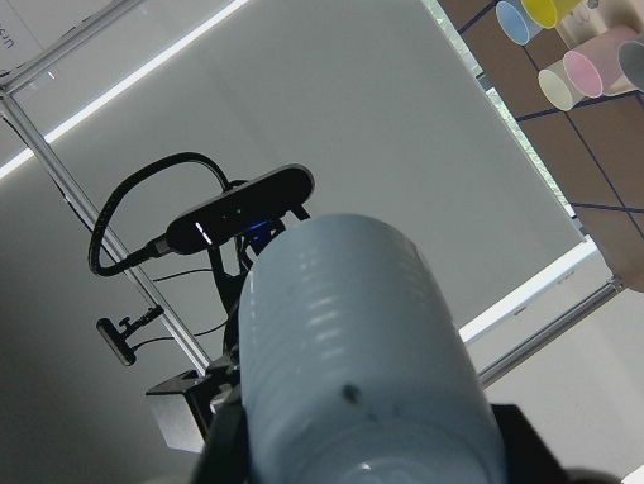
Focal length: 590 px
**is the point at (515, 204) nearer to camera compared to the point at (538, 109)
Reply YES or NO.**
NO

**Give an estimate of the distance between the point at (387, 85) and the point at (575, 420).**
171 centimeters

**Where along the depth axis is the point at (387, 85), counting from the camera?**
It's about 249 centimeters away.

**In this picture, how far from the camera is the point at (437, 103)?**
The point at (437, 103) sits about 251 centimeters away.

